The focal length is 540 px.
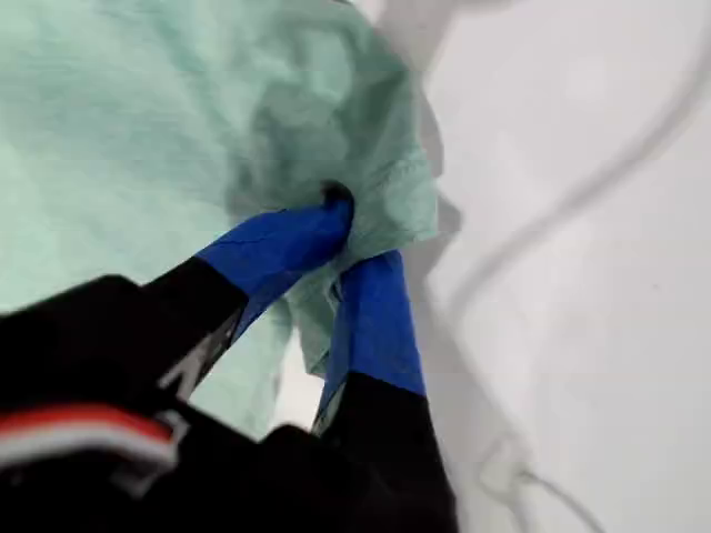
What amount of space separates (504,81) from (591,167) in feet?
0.131

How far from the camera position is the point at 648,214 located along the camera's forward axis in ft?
0.591

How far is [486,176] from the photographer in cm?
19.0

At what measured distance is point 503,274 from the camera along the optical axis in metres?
0.205

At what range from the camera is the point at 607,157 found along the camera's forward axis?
0.176 metres

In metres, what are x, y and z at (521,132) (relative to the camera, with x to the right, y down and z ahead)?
(0.056, -0.044, 0.180)

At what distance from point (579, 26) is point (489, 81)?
0.029m

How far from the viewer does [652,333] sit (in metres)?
0.197

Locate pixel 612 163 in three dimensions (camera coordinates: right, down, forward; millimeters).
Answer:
(84, -33, 177)

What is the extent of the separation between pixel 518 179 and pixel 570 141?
20 millimetres

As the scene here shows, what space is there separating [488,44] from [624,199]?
68mm

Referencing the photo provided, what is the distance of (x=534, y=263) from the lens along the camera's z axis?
0.200 metres

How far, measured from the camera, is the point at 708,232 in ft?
0.577

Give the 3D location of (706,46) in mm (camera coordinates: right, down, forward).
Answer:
(98, -61, 152)

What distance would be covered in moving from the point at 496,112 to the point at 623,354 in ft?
0.336

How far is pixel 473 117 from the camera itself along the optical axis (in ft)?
0.596

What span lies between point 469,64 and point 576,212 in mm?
62

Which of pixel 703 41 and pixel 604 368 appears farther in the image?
pixel 604 368

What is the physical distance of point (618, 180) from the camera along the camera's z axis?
179 millimetres
